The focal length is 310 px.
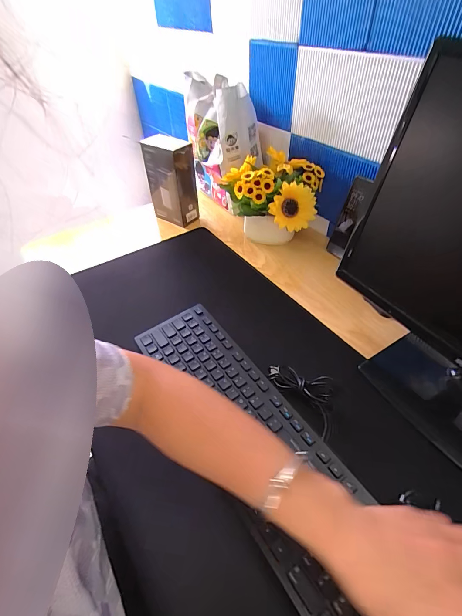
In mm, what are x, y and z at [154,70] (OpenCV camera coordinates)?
(-255, -796, 1050)

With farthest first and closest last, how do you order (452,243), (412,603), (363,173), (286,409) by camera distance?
(363,173)
(452,243)
(286,409)
(412,603)

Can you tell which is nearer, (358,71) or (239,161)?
(358,71)

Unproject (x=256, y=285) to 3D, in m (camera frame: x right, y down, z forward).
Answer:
(0.053, -0.046, 0.644)

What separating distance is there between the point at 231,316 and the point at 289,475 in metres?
0.438

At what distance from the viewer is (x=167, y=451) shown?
314 millimetres

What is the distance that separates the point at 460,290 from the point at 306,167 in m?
0.380

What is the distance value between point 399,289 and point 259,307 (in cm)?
28.8

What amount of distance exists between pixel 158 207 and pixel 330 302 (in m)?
0.480

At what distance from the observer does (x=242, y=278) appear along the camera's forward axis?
2.176 ft

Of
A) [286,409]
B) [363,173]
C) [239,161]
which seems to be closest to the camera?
[286,409]

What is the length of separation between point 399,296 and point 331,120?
0.521 metres

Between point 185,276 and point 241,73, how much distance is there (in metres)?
0.627

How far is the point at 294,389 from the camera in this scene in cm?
43.7

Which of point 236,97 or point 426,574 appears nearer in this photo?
point 426,574

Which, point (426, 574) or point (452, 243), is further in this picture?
point (452, 243)

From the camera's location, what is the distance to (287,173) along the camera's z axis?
658 mm

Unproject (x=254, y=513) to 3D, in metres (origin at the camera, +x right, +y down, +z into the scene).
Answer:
(0.025, 0.219, 0.333)

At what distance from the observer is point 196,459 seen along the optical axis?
0.971 ft

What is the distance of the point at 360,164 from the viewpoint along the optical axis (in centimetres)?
60.3

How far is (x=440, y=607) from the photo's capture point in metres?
0.211

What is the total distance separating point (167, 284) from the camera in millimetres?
702

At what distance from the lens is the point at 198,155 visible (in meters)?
0.796
